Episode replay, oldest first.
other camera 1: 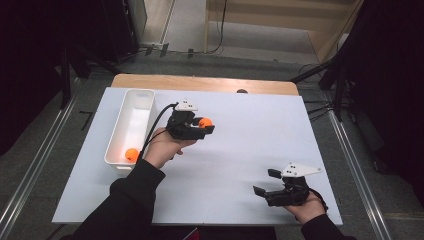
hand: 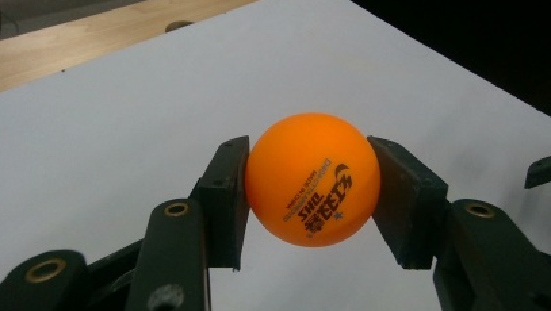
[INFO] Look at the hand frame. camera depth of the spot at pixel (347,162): 0.084 m
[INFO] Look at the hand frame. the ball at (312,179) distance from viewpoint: 0.081 m
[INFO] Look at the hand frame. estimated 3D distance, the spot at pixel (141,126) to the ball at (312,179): 0.217 m
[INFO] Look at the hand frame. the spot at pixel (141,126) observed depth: 0.255 m
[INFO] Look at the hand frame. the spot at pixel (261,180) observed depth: 0.086 m
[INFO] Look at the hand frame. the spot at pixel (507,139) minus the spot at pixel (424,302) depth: 0.120 m
